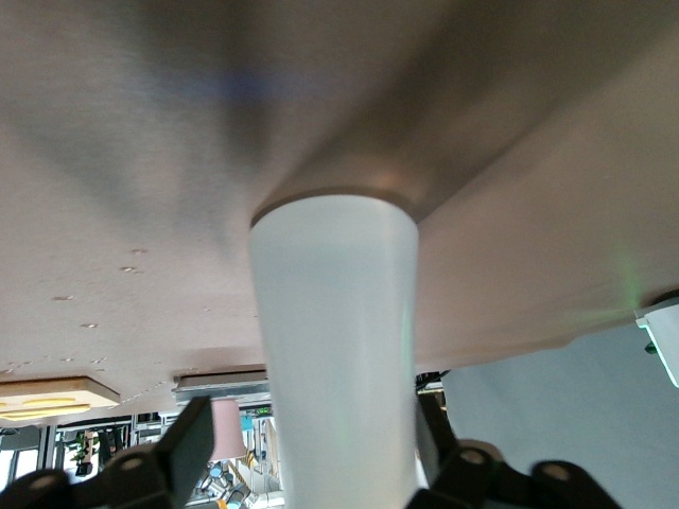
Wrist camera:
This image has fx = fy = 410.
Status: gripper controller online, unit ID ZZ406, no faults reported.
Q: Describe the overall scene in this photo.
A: A robot gripper with black fingers is close to a smooth, pale cylindrical object, which seems to stand against a broad beige surface, as though the view were upside down. A pink cup-like object and a flat wooden piece with yellow on it are further back. A cluttered room is visible in the background at the lower left.
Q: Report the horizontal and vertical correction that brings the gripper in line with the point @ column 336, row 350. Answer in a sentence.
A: The move is 0.9 centimetres to the right and 3.2 centimetres up.
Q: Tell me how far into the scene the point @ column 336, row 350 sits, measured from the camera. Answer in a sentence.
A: Its depth is about 13.3 centimetres.
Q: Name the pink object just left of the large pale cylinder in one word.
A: Cup
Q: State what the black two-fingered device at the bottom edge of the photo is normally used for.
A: Gripping and holding objects
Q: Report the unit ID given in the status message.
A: ZZ406
